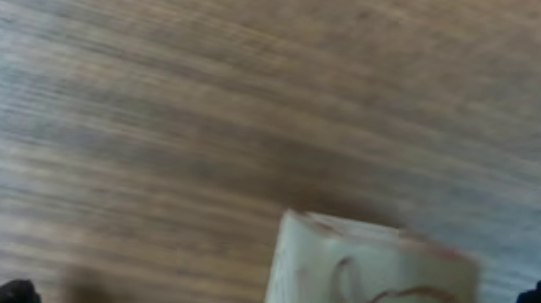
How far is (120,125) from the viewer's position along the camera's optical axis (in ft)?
0.384

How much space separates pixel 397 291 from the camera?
91 millimetres

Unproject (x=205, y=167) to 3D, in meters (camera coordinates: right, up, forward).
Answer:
(-0.014, -0.003, 0.121)

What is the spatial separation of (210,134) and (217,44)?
1.9cm

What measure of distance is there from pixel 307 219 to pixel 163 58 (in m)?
0.045

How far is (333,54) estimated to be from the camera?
126 millimetres

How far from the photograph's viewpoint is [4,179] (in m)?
0.114

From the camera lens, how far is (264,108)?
0.123 metres

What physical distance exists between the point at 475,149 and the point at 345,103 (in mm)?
34

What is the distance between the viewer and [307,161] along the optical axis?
0.126 metres

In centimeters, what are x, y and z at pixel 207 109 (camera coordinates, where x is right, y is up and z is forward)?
(-1.3, 0.9, 12.1)

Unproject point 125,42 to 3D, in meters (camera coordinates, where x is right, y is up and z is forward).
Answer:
(-0.030, 0.023, 0.117)

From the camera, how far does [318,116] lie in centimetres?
12.6

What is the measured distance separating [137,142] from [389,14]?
0.063 m

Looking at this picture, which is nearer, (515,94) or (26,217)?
(26,217)

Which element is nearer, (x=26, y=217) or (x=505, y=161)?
(x=26, y=217)

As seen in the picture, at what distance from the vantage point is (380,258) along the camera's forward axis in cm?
9.1

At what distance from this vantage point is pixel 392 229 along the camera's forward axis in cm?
11.7

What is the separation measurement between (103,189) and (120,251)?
1.3cm
